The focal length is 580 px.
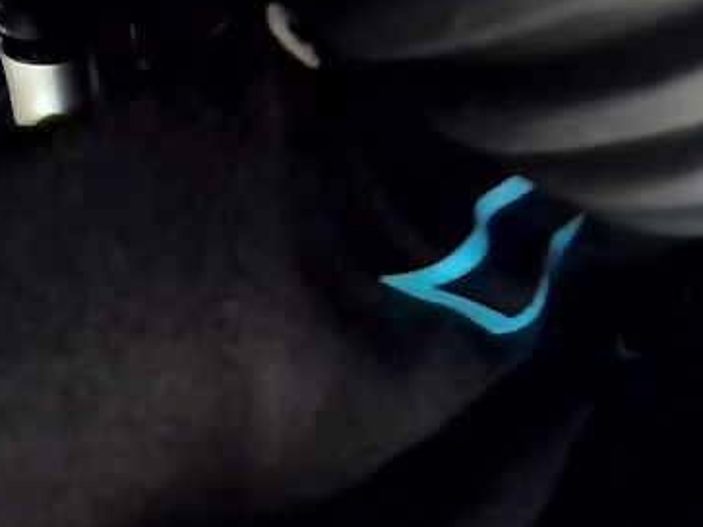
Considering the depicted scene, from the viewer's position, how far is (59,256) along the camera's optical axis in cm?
6.0

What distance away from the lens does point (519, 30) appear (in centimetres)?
4.8

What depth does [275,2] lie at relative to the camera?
0.064 m

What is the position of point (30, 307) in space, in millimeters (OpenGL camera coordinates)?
(-33, -4, -57)

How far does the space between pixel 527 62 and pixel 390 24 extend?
0.040 feet

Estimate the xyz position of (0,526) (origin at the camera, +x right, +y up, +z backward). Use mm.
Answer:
(-31, -23, -48)

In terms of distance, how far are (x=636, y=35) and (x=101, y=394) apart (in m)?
0.057

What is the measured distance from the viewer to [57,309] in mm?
58

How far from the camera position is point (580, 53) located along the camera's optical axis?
0.164 ft

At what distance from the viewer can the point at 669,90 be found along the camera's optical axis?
51 mm

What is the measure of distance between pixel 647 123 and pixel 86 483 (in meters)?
0.060

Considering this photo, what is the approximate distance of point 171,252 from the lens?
0.064m

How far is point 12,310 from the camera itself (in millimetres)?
56

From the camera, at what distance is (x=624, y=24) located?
47 mm

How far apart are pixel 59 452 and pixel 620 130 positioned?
0.059 meters

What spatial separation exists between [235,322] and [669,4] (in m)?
0.055

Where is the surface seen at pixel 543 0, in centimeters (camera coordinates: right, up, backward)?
(1.4, 2.0, -4.5)
